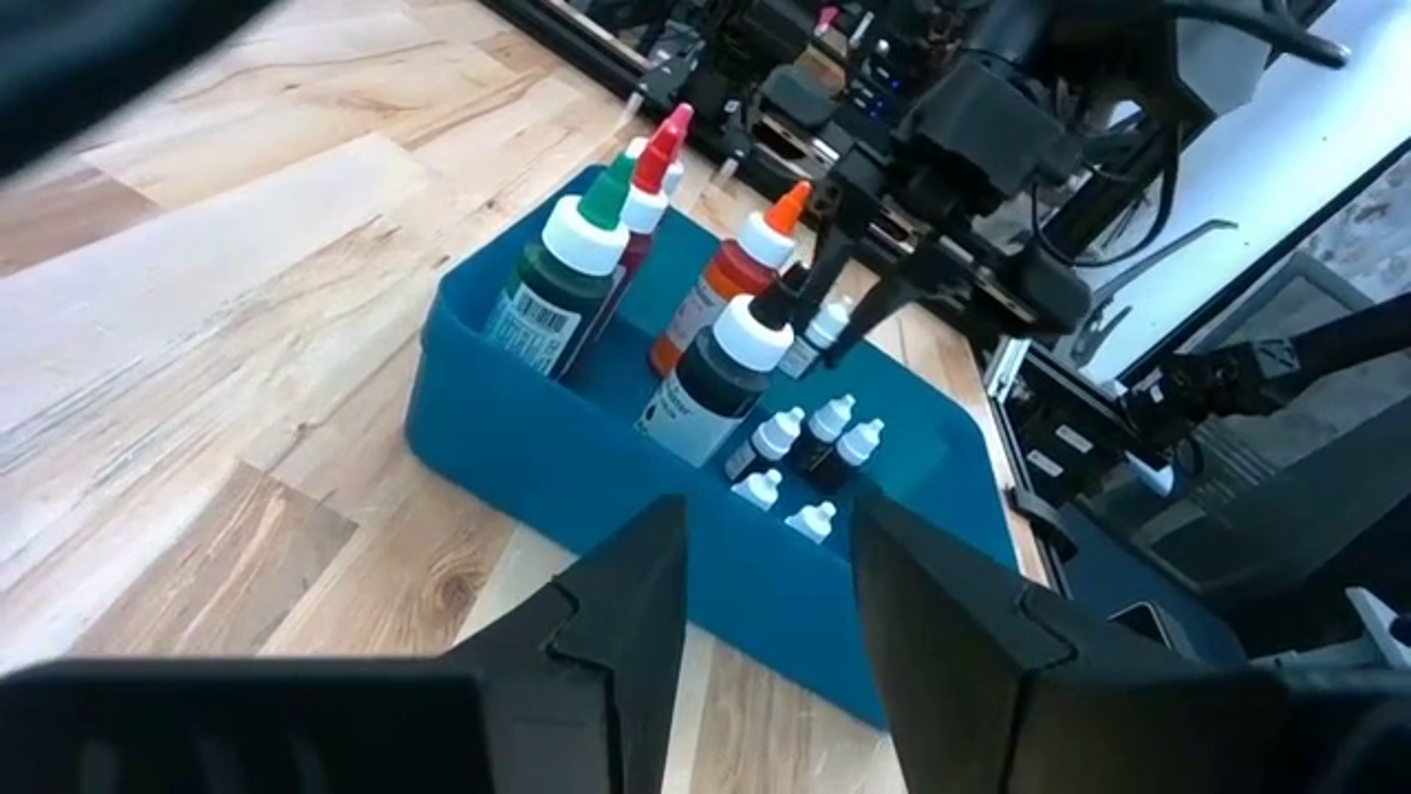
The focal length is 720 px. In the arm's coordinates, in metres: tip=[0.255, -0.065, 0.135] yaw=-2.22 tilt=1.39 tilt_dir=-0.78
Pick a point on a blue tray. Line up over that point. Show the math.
Blue tray: at (525, 437)
Going straight down, the gripper lands: below the picture
Offset right in the picture: about -0.022 m
Offset up in the picture: about 0.124 m
Picture right, in the arm's axes = (cos(yaw), sin(yaw)) = (cos(-2.22), sin(-2.22)) = (-0.605, -0.797)
Picture up, in the arm's axes = (-sin(yaw), cos(yaw)) = (0.797, -0.605)
Move = offset right * picture right + offset up * picture up = -0.022 * (-0.605, -0.797) + 0.124 * (0.797, -0.605) = (0.112, -0.057) m
Target = tip + move = (0.255, -0.065) + (0.112, -0.057) = (0.367, -0.122) m
Distance to move = sqrt(0.112^2 + (-0.057)^2) = 0.126 m
Lined up already (within 0.02 m)? 0.126 >= 0.02, so no
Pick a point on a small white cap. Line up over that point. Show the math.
Small white cap: at (860, 442)
Going straight down, the gripper lands: below the picture
Offset right in the picture: about 0.141 m
Offset up in the picture: about 0.230 m
Picture right, in the arm's axes = (cos(yaw), sin(yaw)) = (cos(-2.22), sin(-2.22)) = (-0.605, -0.797)
Picture up, in the arm's axes = (-sin(yaw), cos(yaw)) = (0.797, -0.605)
Move = offset right * picture right + offset up * picture up = 0.141 * (-0.605, -0.797) + 0.230 * (0.797, -0.605) = (0.098, -0.252) m
Target = tip + move = (0.255, -0.065) + (0.098, -0.252) = (0.353, -0.317) m
Distance to move = sqrt(0.098^2 + (-0.252)^2) = 0.270 m
Lined up already (within 0.02 m)? 0.270 >= 0.02, so no
